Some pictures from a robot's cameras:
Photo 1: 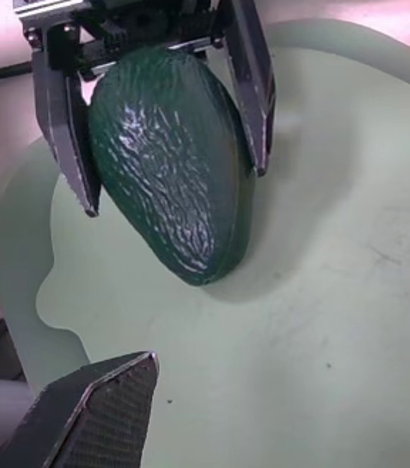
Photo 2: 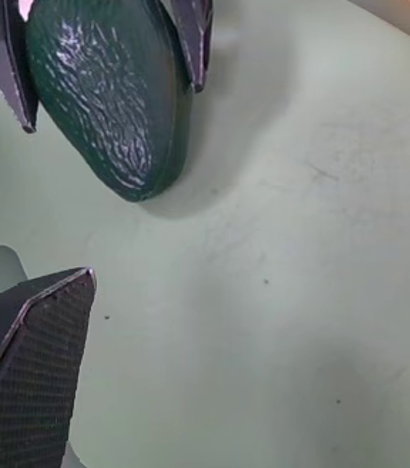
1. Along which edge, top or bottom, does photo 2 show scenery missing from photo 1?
bottom
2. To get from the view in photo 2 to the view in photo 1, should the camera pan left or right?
left
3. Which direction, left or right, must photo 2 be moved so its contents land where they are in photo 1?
right
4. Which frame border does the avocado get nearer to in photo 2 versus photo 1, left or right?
left
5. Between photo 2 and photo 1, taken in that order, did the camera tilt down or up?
up
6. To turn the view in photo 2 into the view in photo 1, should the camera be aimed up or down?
up
